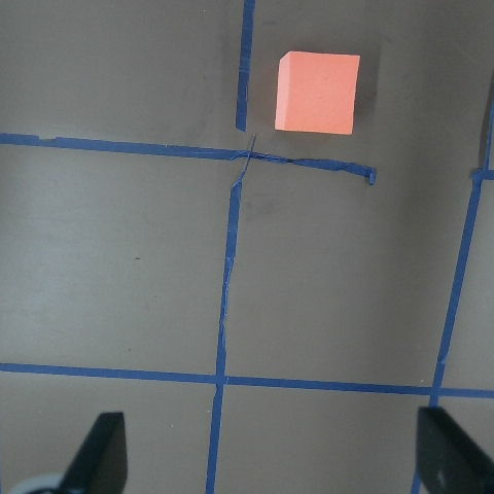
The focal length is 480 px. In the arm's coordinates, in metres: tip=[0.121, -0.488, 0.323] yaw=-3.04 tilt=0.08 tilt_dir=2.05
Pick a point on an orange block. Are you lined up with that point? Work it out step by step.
Orange block: pixel (316, 93)
Where the gripper would land: (237, 250)
Gap right in the image ≈ 0.065 m
Gap up in the image ≈ 0.140 m
Image right, in the arm's axes = (cos(yaw), sin(yaw)) = (cos(-3.04), sin(-3.04)) = (-0.995, -0.101)
Image up, in the arm's axes = (-sin(yaw), cos(yaw)) = (0.101, -0.995)
Move = gap right * image right + gap up * image up = 0.065 * (-0.995, -0.101) + 0.140 * (0.101, -0.995) = (-0.051, -0.146) m
Target = tip + move = (0.121, -0.488) + (-0.051, -0.146) = (0.070, -0.634) m
Distance to move = sqrt((-0.051)^2 + (-0.146)^2) = 0.155 m
Lined up (within 0.02 m)? 0.155 >= 0.02, so no
